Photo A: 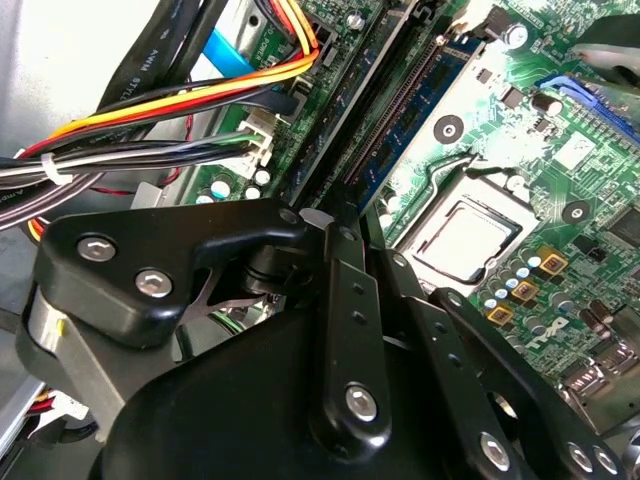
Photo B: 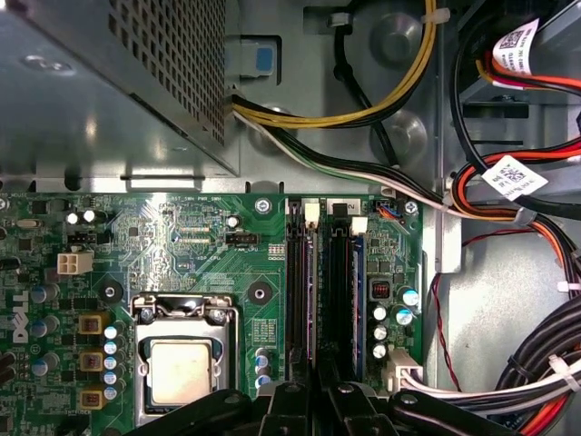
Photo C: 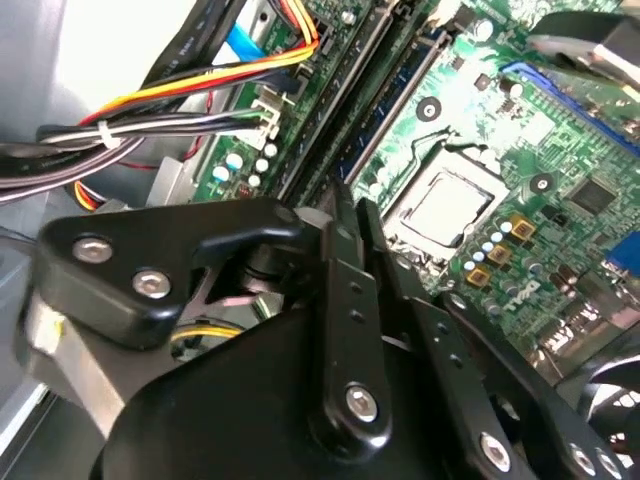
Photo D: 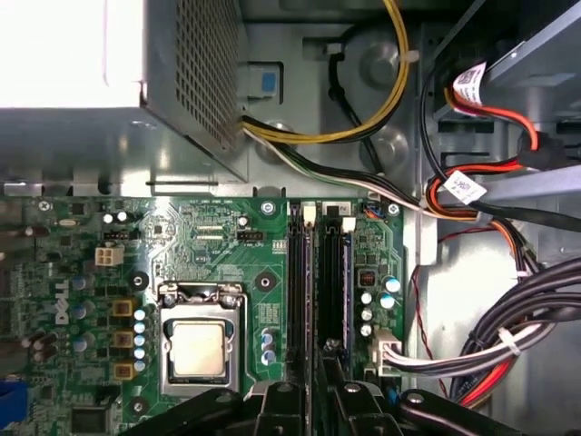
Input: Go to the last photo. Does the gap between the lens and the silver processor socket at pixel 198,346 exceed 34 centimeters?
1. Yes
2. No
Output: 2
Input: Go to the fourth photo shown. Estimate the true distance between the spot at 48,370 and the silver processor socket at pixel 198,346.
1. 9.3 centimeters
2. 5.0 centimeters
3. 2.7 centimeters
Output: 1
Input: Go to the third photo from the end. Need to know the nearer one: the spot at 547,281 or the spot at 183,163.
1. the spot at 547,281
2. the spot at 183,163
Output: 2
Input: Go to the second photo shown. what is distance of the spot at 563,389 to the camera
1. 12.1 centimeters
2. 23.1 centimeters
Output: 1
